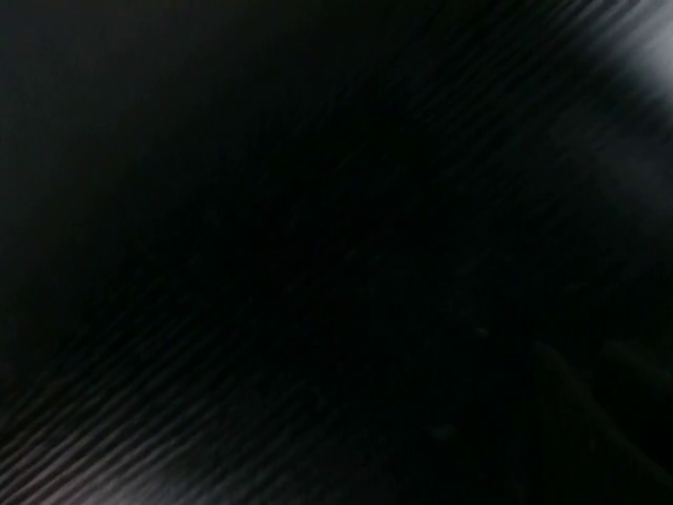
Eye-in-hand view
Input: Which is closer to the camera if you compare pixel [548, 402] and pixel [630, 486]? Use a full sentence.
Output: For pixel [548, 402] versus pixel [630, 486], closer to the camera is pixel [630, 486].
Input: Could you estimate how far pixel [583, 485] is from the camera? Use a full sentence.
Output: The camera is separated from pixel [583, 485] by 7.5cm.
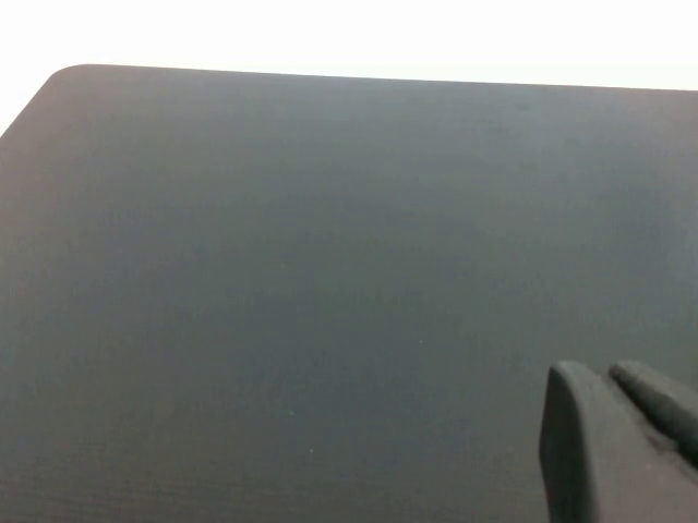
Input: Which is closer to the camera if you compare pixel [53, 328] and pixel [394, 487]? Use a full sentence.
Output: For pixel [53, 328] versus pixel [394, 487], closer to the camera is pixel [394, 487].
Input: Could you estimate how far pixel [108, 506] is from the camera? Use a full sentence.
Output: The camera is separated from pixel [108, 506] by 28.7cm.
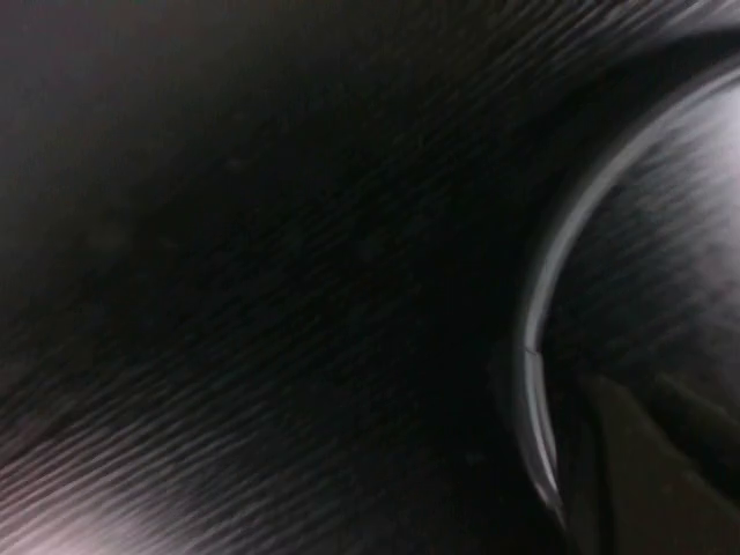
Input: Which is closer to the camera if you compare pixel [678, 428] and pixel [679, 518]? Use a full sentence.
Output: For pixel [678, 428] versus pixel [679, 518], closer to the camera is pixel [679, 518].
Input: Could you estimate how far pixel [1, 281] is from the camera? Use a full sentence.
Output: The camera is separated from pixel [1, 281] by 24.3cm.
